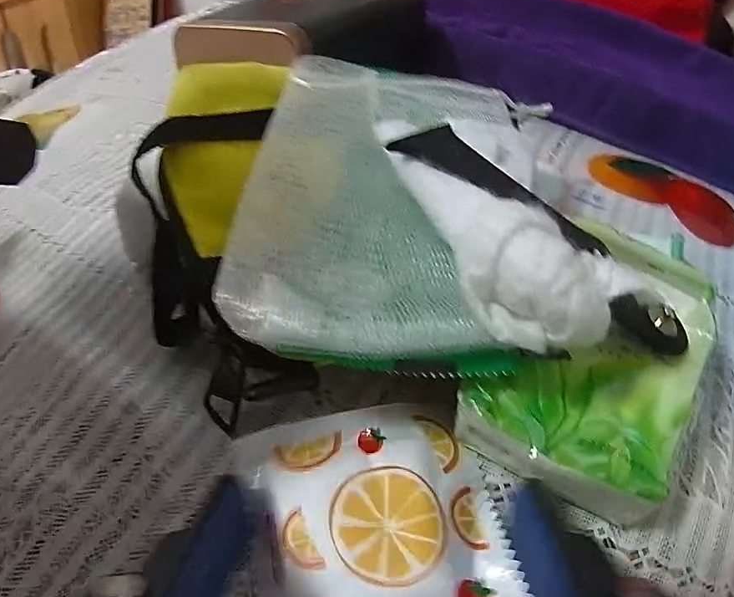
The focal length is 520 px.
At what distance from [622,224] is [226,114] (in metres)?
0.165

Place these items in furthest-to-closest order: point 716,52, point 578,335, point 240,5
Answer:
point 716,52 > point 240,5 > point 578,335

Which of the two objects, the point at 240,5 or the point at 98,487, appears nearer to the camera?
the point at 98,487

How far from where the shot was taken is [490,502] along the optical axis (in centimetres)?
11.5

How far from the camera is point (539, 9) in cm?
39.2

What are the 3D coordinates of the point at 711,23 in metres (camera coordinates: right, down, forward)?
(0.309, -0.264, 0.344)

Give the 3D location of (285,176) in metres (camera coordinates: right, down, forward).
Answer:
(-0.021, -0.032, 0.129)

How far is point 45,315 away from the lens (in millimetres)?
166

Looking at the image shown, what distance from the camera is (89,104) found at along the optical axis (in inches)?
12.31

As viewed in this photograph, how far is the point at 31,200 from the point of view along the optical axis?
22.4 cm

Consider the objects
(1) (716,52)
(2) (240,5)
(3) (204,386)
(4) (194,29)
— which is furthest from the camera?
(1) (716,52)

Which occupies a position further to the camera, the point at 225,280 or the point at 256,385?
the point at 256,385

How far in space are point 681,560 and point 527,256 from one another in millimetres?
90

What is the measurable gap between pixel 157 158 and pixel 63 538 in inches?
4.27

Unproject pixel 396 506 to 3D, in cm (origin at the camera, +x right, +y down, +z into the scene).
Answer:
(0.7, 4.8, 11.2)

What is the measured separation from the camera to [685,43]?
1.129 ft

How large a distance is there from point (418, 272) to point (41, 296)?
0.152m

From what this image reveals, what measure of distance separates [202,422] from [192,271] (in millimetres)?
43

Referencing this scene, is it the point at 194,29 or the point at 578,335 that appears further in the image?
the point at 194,29

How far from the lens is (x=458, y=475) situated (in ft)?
0.386

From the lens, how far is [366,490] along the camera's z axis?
115 millimetres

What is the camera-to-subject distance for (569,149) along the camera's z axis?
244 millimetres

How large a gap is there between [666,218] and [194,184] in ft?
0.653
